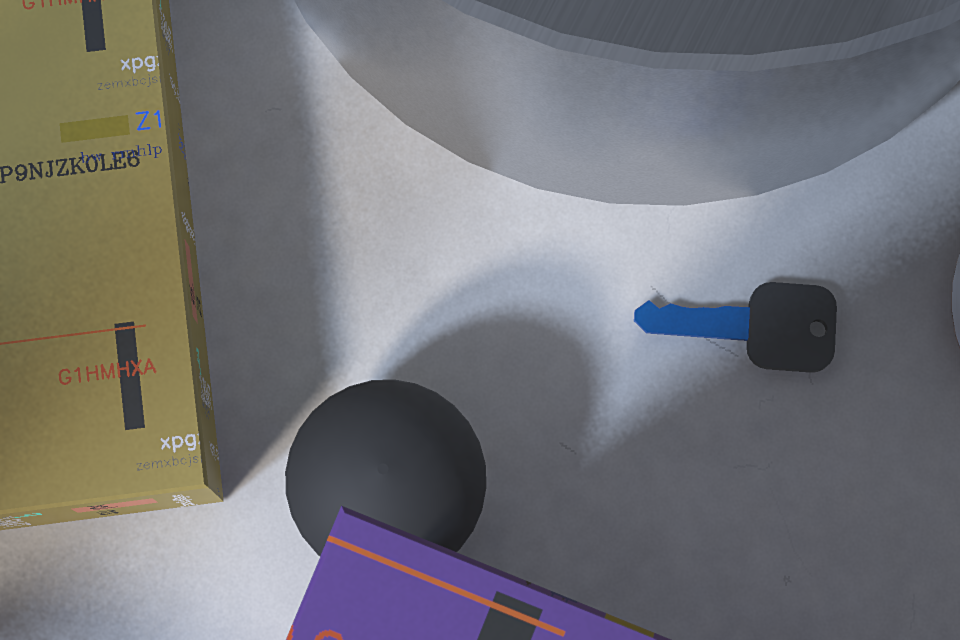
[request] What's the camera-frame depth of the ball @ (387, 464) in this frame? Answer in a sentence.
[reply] It's about 44.1 cm away.
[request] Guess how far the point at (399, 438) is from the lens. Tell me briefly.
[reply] About 44.4 cm.
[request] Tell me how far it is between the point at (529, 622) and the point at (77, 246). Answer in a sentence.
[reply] They're about 20.8 cm apart.
